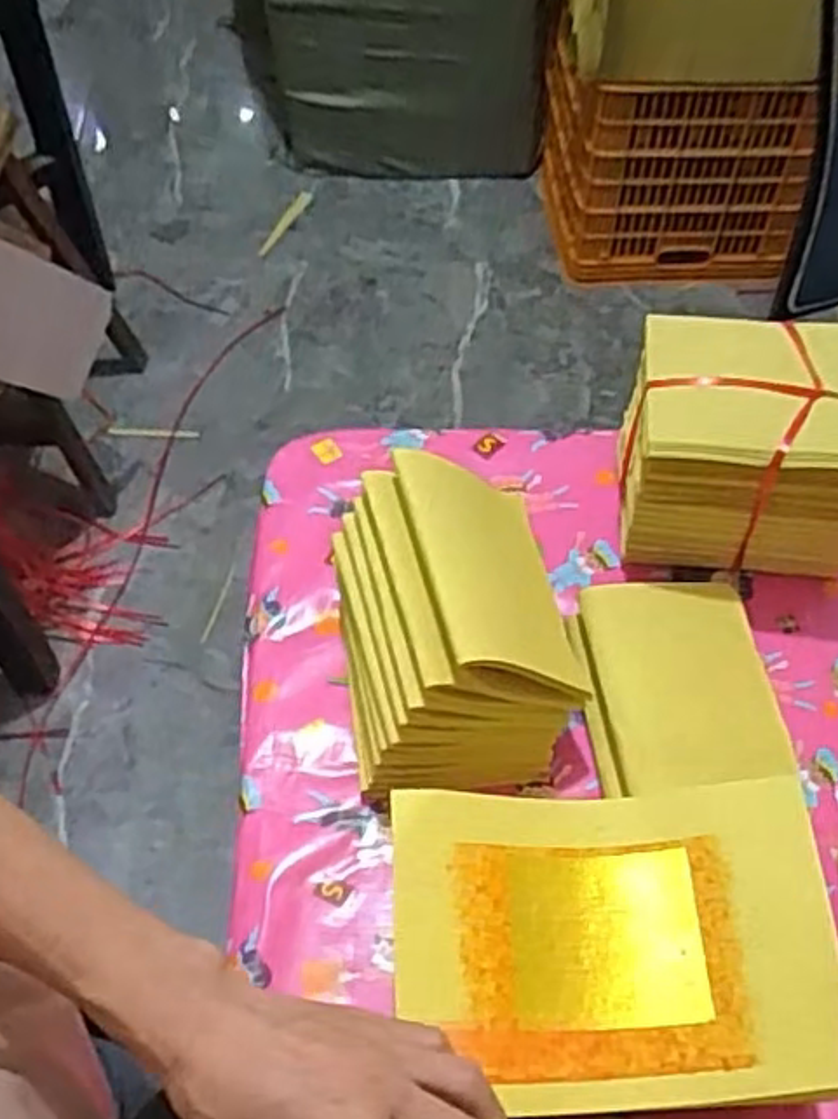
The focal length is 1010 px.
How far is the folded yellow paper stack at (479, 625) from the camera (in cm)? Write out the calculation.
Edge pixels: (435, 454), (435, 789)
Physical span: about 20.9 cm
Span in the image = 789 - 454 = 335 px
Depth = focal length * physical span / span in the image = 1010 * 20.9 / 335 = 63.0 cm
